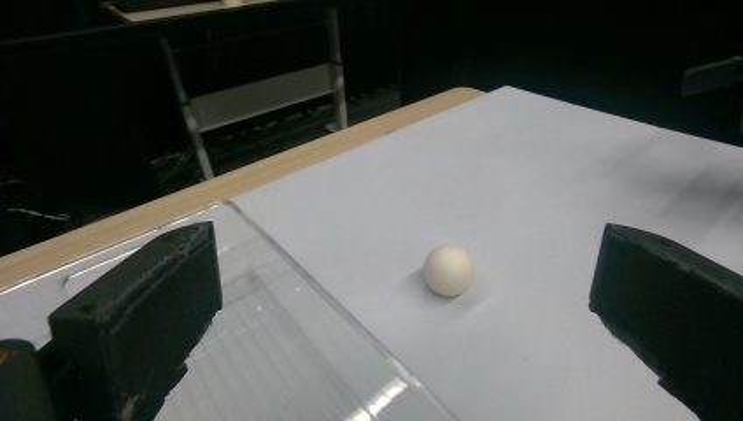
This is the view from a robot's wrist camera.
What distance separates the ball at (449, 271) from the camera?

Depth: 0.283 metres.

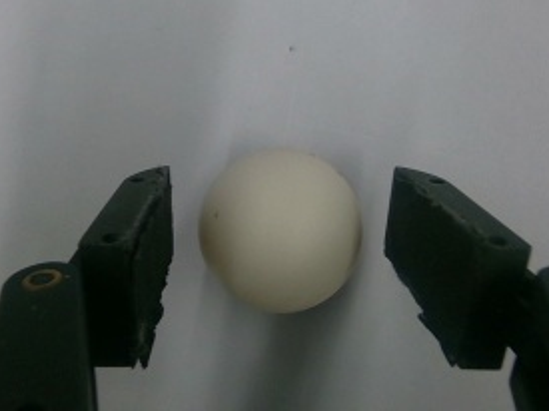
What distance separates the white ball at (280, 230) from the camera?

Depth: 0.089 metres.

